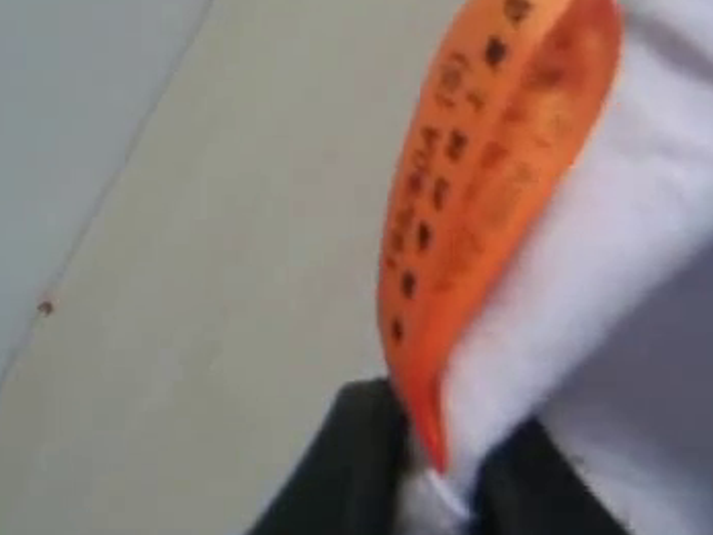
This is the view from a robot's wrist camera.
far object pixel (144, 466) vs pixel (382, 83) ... pixel (144, 466)
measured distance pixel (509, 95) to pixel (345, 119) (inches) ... 10
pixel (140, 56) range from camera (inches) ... 16
